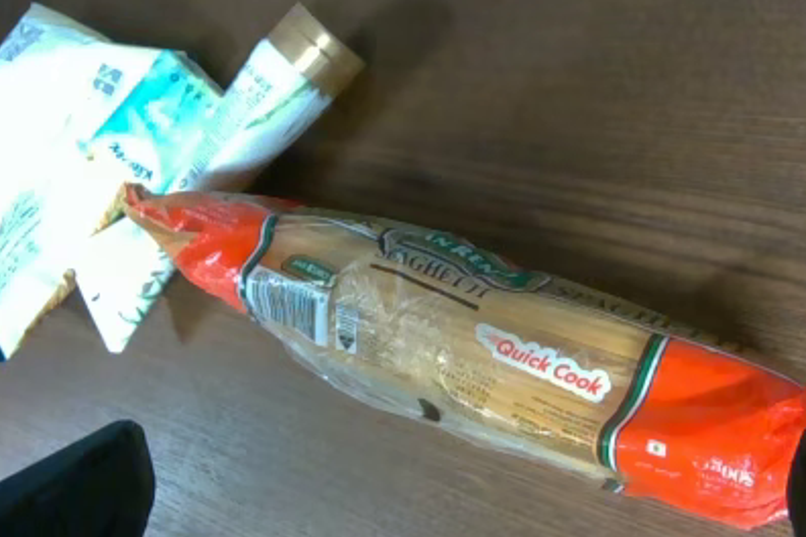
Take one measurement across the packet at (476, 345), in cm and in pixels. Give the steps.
True span ≈ 6.7 cm
Edges: (448, 428), (506, 263)
Apparent span = √((506 − 448)² + (428 − 263)²) = 175 px
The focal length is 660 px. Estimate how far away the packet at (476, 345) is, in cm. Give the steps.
Depth = focal length × true span / apparent span = 660 × 6.7 / 175 = 25.3 cm
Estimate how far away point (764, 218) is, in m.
0.263
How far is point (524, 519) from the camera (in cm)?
26.9
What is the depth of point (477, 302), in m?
0.243
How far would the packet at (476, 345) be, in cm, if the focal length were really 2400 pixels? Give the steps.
Depth = focal length × true span / apparent span = 2400 × 6.7 / 175 = 91.9 cm
